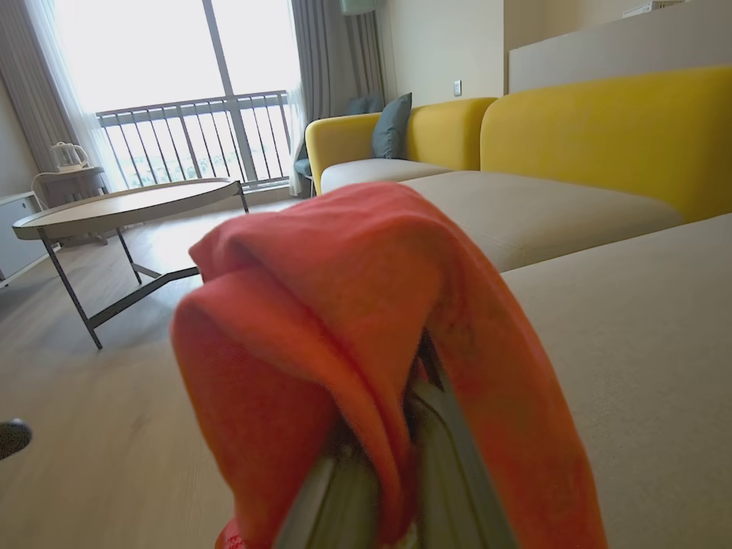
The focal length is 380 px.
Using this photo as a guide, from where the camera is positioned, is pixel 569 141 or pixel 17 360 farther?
pixel 17 360

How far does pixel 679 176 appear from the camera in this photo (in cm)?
85.7

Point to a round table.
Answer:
[122, 203]

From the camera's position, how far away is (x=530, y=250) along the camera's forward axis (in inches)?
29.95

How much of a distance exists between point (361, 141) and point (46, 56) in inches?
87.52

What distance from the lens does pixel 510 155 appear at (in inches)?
59.12

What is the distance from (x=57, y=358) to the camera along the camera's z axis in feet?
4.550

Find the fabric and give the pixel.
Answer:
(367, 305)

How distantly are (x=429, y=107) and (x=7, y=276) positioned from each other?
2312mm

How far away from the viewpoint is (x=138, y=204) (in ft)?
4.333

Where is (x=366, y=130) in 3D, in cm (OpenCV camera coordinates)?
(0.8, -104.3, 272.1)

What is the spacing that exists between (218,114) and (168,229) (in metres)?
1.144

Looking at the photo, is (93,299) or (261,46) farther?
(261,46)

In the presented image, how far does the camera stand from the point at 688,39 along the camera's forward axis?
0.986 m

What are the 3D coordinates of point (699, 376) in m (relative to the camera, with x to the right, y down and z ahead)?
(0.323, 0.099, 0.333)

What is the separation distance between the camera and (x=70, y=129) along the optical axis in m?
2.815

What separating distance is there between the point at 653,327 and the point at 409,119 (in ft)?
7.363

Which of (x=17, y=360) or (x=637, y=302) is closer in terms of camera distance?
(x=637, y=302)

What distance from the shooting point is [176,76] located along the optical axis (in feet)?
10.336
